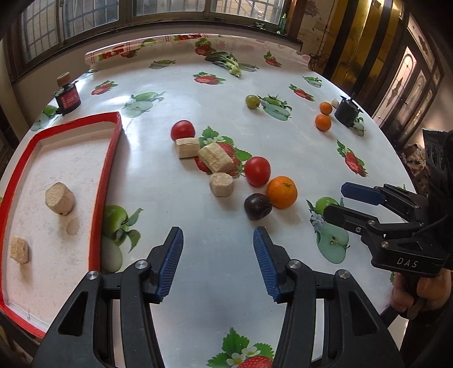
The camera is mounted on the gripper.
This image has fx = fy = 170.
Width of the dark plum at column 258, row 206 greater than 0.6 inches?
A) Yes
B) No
A) Yes
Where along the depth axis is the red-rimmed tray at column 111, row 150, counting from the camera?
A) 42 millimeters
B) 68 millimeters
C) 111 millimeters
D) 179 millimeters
D) 179 millimeters
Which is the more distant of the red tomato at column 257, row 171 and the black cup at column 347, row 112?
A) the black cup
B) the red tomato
A) the black cup
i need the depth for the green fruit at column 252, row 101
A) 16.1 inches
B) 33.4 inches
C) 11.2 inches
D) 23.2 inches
C) 11.2 inches
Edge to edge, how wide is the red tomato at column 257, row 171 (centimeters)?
3.1 centimeters
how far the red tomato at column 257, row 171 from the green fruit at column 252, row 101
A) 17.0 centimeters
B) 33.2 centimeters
A) 17.0 centimeters
